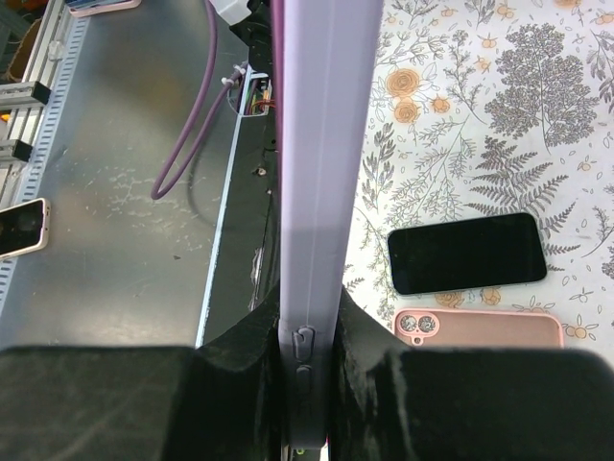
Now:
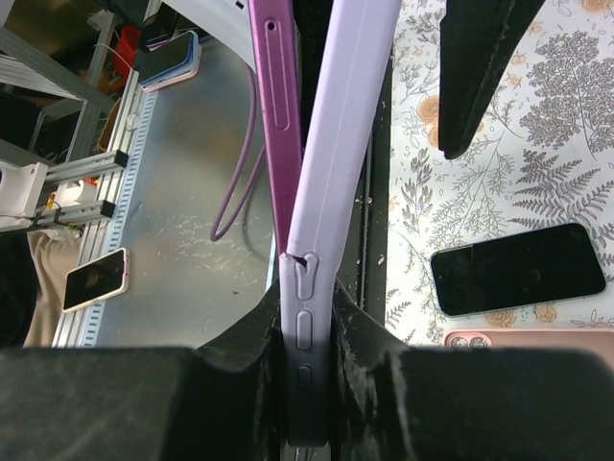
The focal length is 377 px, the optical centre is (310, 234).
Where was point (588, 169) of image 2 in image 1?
[542, 162]
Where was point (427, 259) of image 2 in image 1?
[383, 237]
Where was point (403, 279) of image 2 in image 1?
[358, 254]
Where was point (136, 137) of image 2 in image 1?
[61, 70]
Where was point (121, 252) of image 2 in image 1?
[39, 202]
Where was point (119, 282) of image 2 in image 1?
[36, 238]
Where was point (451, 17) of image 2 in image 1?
moved
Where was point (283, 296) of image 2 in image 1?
moved
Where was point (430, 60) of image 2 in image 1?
[402, 30]
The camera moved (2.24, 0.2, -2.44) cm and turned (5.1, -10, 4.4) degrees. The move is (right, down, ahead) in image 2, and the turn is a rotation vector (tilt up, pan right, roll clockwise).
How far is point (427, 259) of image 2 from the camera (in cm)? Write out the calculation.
In image 1: (383, 237)
Lens distortion: small
With the camera's turn undone = (383, 237) rotated by (-5.1, 10, -4.4) degrees = (456, 263)
Disparity in x = 456 - 427 = 29 px
Pixels from centre = 456 - 310 = 146 px
Depth = (focal length * move right - pixels from centre * move ahead) / disparity = (377 * 2.24 - 146 * (-2.44)) / 29 = (844.48 - (-356.24)) / 29 = 1200.72 / 29 = 41.4 cm
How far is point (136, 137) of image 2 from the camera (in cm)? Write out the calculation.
In image 1: (61, 70)
Lens distortion: small
With the camera's turn undone = (61, 70) rotated by (-5.1, 10, -4.4) degrees = (143, 136)
Disparity in x = 143 - 136 = 7 px, too small to triangulate
Depth: about 75.9 cm
